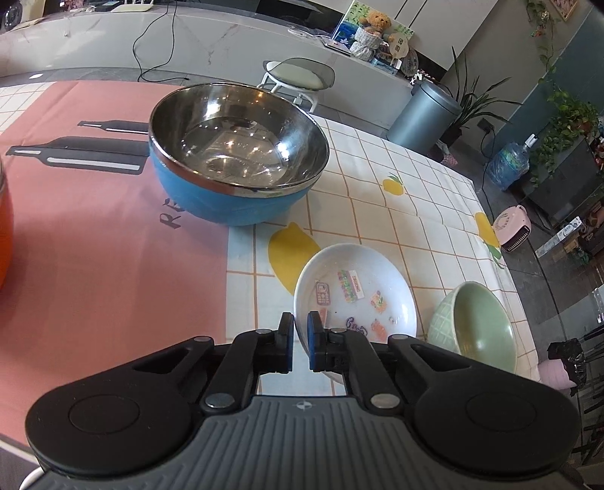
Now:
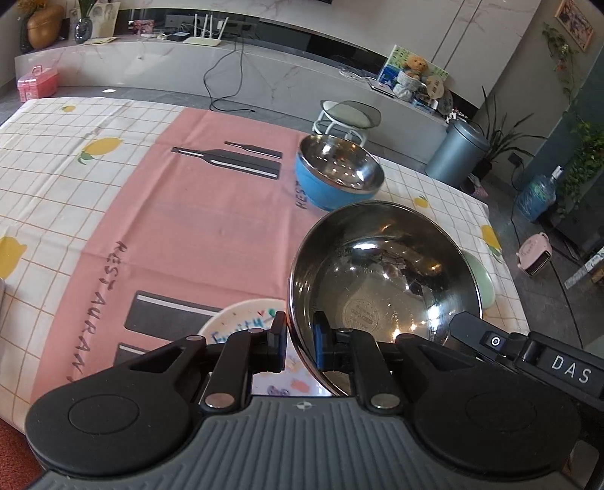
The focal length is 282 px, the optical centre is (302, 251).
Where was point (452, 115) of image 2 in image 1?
[417, 76]
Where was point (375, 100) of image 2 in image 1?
[329, 58]
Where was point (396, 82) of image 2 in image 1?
[354, 40]
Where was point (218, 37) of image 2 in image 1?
[150, 1]
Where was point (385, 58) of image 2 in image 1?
[341, 15]
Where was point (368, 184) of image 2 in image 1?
[298, 166]
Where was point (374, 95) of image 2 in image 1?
[328, 53]
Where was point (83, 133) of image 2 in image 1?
out of view
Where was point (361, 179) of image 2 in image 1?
[285, 158]
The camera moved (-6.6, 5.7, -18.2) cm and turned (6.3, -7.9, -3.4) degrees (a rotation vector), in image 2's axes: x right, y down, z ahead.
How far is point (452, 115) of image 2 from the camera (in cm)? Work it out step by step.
In image 1: (417, 76)
Lens distortion: too large to triangulate
Depth ≈ 143.0 cm
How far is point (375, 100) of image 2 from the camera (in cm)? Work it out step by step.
In image 1: (329, 58)
Lens distortion: too large to triangulate
Depth ≈ 132.3 cm
